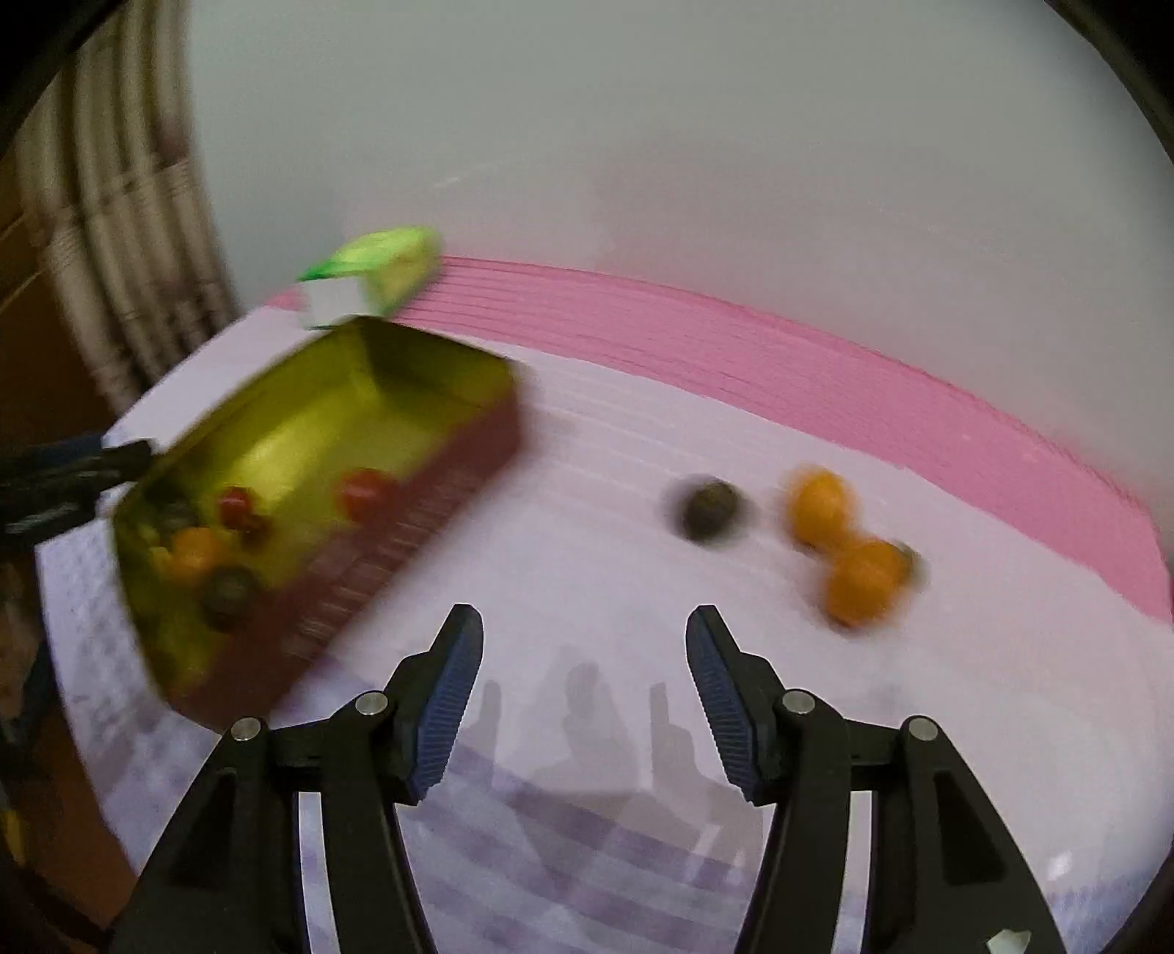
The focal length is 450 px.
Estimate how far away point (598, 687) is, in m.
0.169
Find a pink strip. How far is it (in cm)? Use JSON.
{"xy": [807, 366], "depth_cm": 31.8}
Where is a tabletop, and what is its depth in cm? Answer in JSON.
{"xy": [602, 456], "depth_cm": 25.4}
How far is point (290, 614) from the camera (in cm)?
14.7
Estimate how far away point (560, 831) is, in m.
0.131
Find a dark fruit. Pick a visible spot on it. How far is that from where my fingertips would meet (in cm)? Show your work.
Where the fingertips would meet: pixel (588, 623), depth ≈ 12.9 cm
Dark fruit: pixel (708, 507), depth ≈ 20.6 cm
Ahead = object depth - fingertip depth = 20.6 - 12.9 = 7.7 cm
Right of the fingertips ≈ 5.7 cm
Down from the fingertips ≈ -3.2 cm
Straight-line distance = sqrt(ahead^2 + right^2 + down^2) = sqrt(7.7^2 + 5.7^2 + (-3.2)^2) = 10.1 cm
